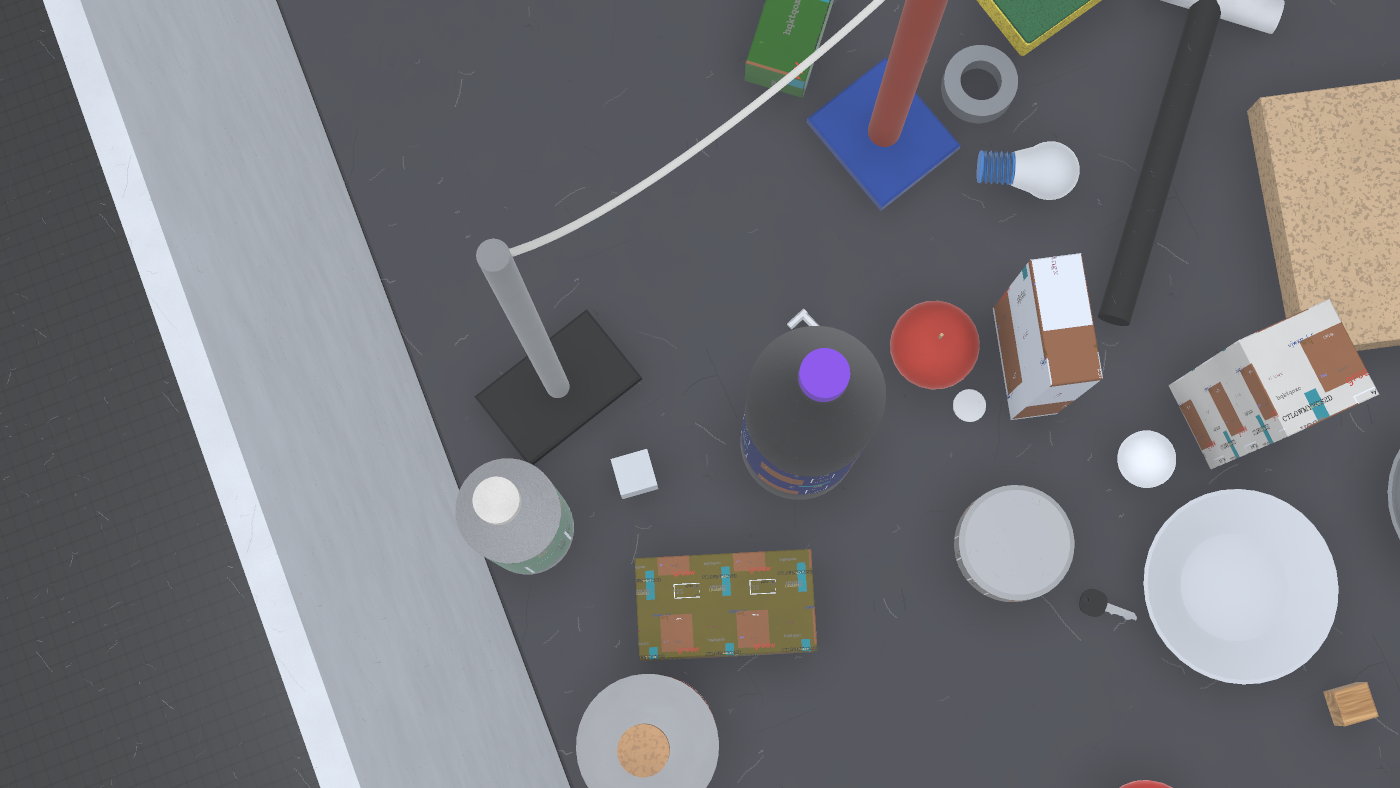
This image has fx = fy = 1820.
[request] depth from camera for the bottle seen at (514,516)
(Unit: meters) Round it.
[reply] approx. 1.2 m
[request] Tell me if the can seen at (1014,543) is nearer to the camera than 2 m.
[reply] yes
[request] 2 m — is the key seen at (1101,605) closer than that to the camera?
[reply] yes
